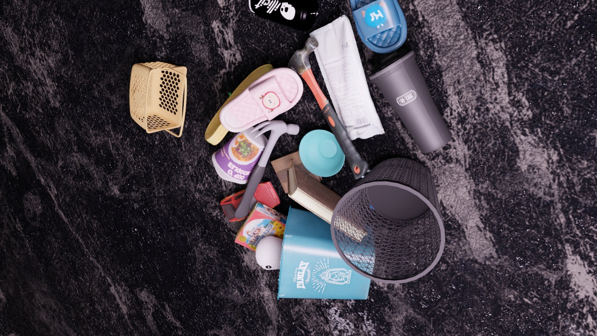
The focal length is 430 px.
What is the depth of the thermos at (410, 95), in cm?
91.9
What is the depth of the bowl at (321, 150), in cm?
107.4
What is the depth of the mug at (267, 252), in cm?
118.1
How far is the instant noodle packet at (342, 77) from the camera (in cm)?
97.9
